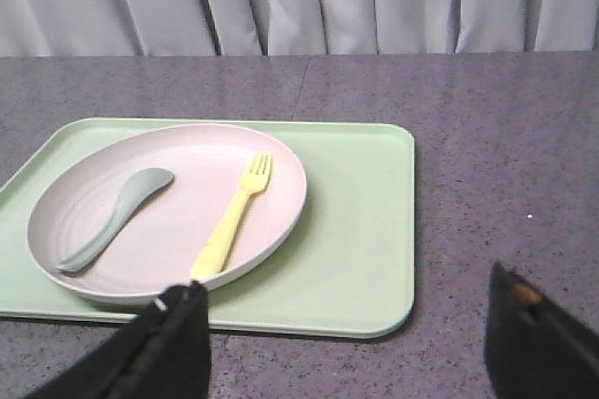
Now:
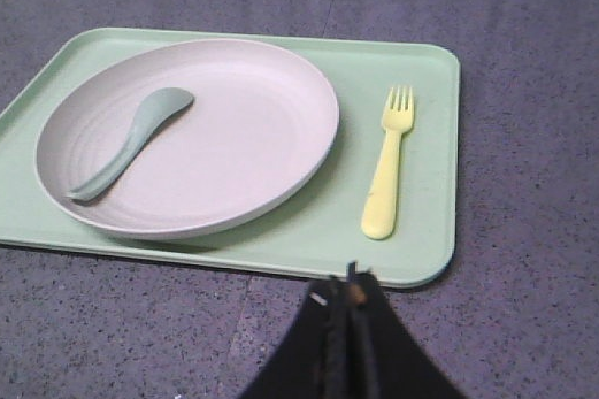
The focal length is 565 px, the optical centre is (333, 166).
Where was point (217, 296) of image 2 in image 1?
hidden
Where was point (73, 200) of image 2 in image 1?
[61, 271]
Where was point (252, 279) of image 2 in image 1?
[229, 338]
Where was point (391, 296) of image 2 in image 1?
[358, 346]
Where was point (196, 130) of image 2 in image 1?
[176, 205]
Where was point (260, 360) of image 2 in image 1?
out of view
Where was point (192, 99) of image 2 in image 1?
[173, 177]
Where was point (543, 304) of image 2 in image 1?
hidden
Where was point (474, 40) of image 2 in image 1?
[427, 120]
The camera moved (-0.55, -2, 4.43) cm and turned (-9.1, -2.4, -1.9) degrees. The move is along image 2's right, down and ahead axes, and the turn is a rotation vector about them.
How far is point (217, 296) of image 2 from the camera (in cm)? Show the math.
In image 1: hidden, so can't triangulate
Estimated depth ≈ 35.3 cm
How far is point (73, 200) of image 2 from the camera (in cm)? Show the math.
In image 1: (61, 271)
Lens distortion: small
Without the rotation = (61, 271) rotated by (9.1, 2.4, 1.9) degrees = (92, 171)
Shift in y = 171 − 200 = -29 px
Pixels from centre = 171 − 166 = 5 px
Depth = (focal length × move down − pixels from centre × move ahead) ÷ shift = (565 × (-2) − 5 × 4.43) ÷ (-29) = (-1130 − 22.15) ÷ (-29) = -1152.15 ÷ (-29) = 39.7 cm
